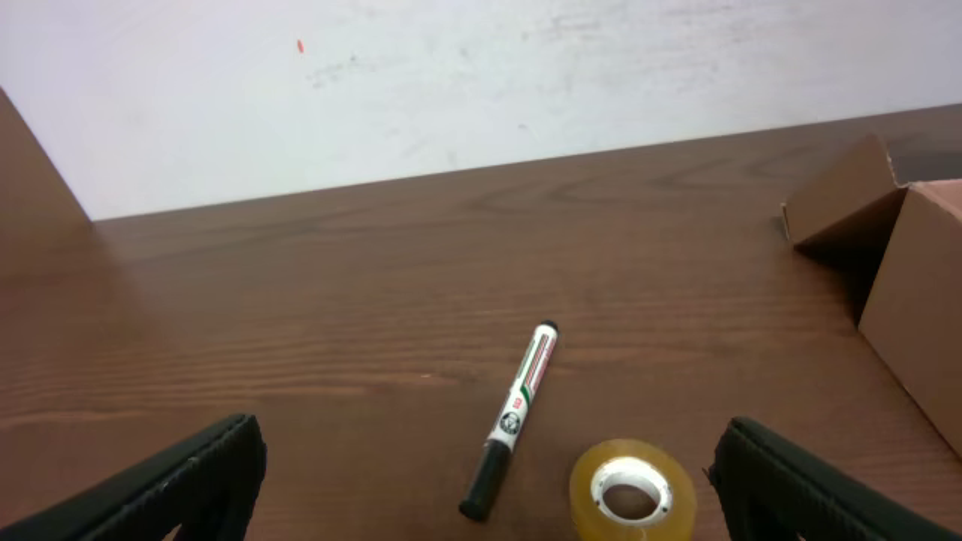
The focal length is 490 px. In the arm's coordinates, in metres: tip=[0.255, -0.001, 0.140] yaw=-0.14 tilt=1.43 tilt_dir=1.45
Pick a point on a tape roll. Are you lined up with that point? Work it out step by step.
Tape roll: at (623, 468)
Where the gripper would land if it went straight down: below the picture
Offset right in the picture: about 0.049 m
Offset up in the picture: about 0.080 m
Picture right, in the arm's axes = (cos(yaw), sin(yaw)) = (cos(-0.14), sin(-0.14)) = (0.990, -0.140)
Picture up, in the arm's axes = (-sin(yaw), cos(yaw)) = (0.140, 0.990)
Move = offset right * picture right + offset up * picture up = 0.049 * (0.990, -0.140) + 0.080 * (0.140, 0.990) = (0.060, 0.072) m
New position = tip + move = (0.255, -0.001) + (0.060, 0.072) = (0.315, 0.071) m
Length of the move = sqrt(0.060^2 + 0.072^2) = 0.094 m
Lined up (within 0.02 m)? 0.094 >= 0.02, so no
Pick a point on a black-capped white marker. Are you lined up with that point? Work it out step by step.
Black-capped white marker: at (499, 445)
Where the gripper would land if it went straight down: below the picture
Offset right in the picture: about -0.010 m
Offset up in the picture: about 0.102 m
Picture right, in the arm's axes = (cos(yaw), sin(yaw)) = (cos(-0.14), sin(-0.14)) = (0.990, -0.140)
Picture up, in the arm's axes = (-sin(yaw), cos(yaw)) = (0.140, 0.990)
Move = offset right * picture right + offset up * picture up = -0.010 * (0.990, -0.140) + 0.102 * (0.140, 0.990) = (0.004, 0.102) m
New position = tip + move = (0.255, -0.001) + (0.004, 0.102) = (0.259, 0.101) m
Length of the move = sqrt(0.004^2 + 0.102^2) = 0.102 m
Lined up (within 0.02 m)? 0.102 >= 0.02, so no
